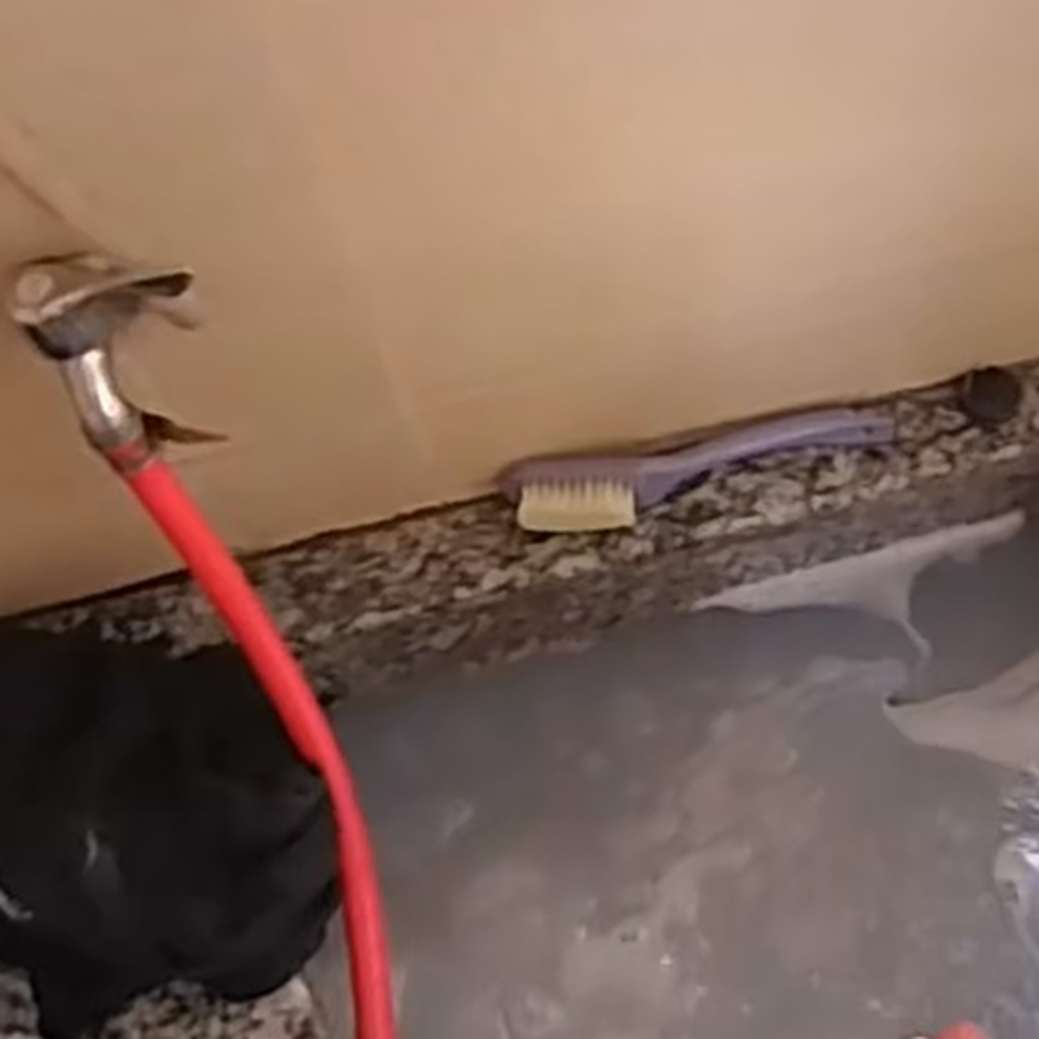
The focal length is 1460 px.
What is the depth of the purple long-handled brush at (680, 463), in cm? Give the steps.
Opposite edges: (508, 499), (896, 427)
Physical span parallel to the image plane ~ 22.6 cm
Apparent span = sqrt((896 - 508)**2 + (499 - 427)**2) = 395 px
Distance from the camera = focal length * physical span / apparent span = 1460 * 22.6 / 395 = 83.5 cm
